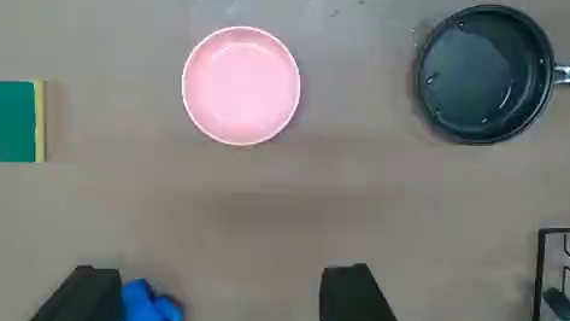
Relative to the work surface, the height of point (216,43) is 29 mm.
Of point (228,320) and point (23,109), point (23,109) is higher.
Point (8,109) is 23 mm above the work surface.
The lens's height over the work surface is 579 mm.
